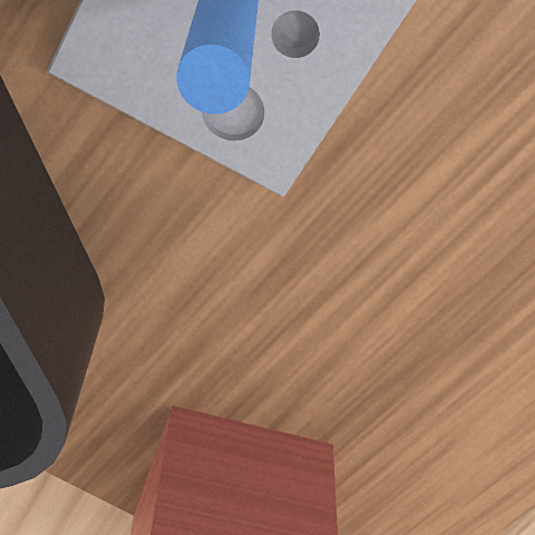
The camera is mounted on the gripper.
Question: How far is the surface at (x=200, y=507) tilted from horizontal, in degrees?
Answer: approx. 90°

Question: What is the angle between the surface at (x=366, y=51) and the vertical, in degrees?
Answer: approx. 90°

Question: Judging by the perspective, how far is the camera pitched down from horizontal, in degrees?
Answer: approx. 57°

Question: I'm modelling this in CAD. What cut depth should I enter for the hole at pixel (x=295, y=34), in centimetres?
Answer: approx. 0.6 cm

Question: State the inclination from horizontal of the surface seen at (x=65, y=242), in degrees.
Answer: approx. 90°

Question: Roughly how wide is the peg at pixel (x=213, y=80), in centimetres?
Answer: approx. 0.9 cm

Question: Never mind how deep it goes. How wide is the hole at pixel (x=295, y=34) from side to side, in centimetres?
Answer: approx. 0.9 cm

